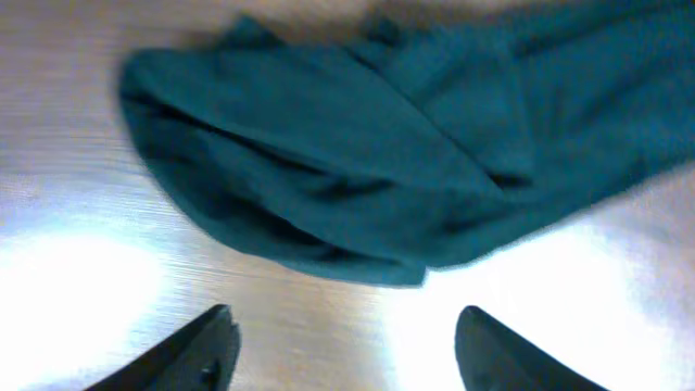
Work out how far point (95, 48) is from the camera's viewpoint. Give it in m. Digits only.
Answer: 0.261
How far from point (588, 264) is point (93, 84) (m)? Digits only.
Answer: 0.407
Is point (40, 322) less than 0.6 m away from where the picture was taken? Return a boolean.
Answer: true
Depth of point (231, 74) from the viewer (m)? Digits only.
Answer: 0.237
Please verify whether the lens is less than 0.4 m from point (475, 87). Return a boolean.
Answer: true
From the camera, how far is point (588, 264) (m)? Digits only.
Answer: 0.274
What's the distance between point (40, 322) and point (105, 111) (m)? Digits only.
Answer: 0.202
